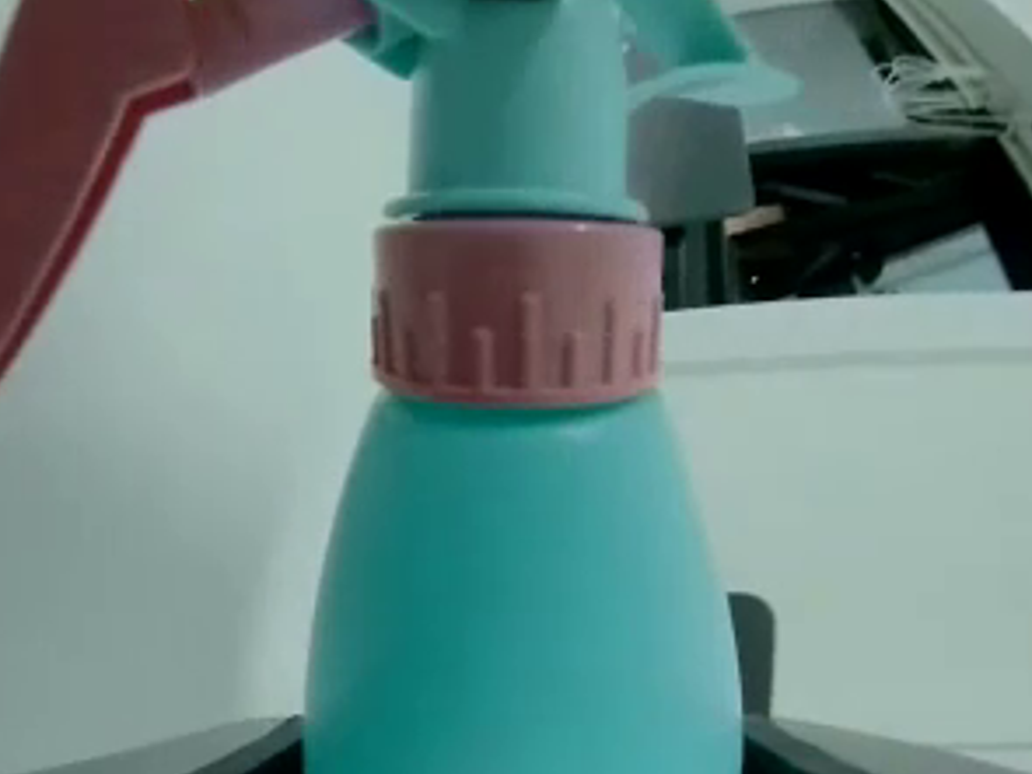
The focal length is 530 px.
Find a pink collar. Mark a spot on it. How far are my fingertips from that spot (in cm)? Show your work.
Where the fingertips would meet: pixel (492, 694), depth ≈ 10.7 cm
Pink collar: pixel (516, 309), depth ≈ 6.0 cm
Ahead = object depth - fingertip depth = 6.0 - 10.7 = -4.7 cm
Right of the fingertips ≈ 0.6 cm
Down from the fingertips ≈ -6.9 cm
Total distance = √(ahead² + right² + down²) = √((-4.7)² + 0.6² + (-6.9)²) = 8.4 cm
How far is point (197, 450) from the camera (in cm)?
23.2
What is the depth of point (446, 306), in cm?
6.1
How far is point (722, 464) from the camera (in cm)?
63.7
